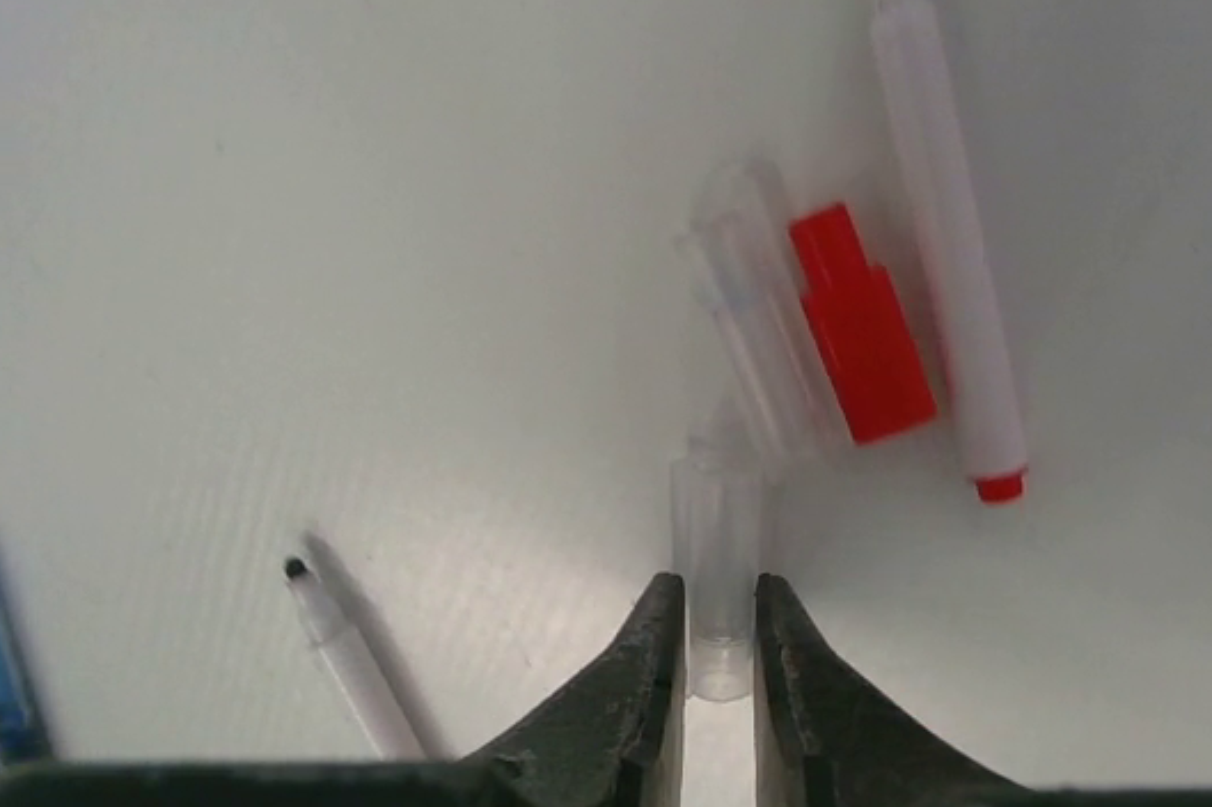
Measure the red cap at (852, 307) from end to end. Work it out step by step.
Real size ≈ 3.5 cm
Edges: (816, 212), (900, 432)
Apparent size = √((900 - 816)² + (432 - 212)²) = 235 px
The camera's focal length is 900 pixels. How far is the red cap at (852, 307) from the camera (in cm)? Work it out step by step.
Depth = focal length · real size / apparent size = 900 · 3.5 / 235 = 13.4 cm
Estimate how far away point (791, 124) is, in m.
0.130
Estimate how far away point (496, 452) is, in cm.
15.0
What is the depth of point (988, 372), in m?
0.138
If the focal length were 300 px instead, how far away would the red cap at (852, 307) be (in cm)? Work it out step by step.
Depth = focal length · real size / apparent size = 300 · 3.5 / 235 = 4.5 cm
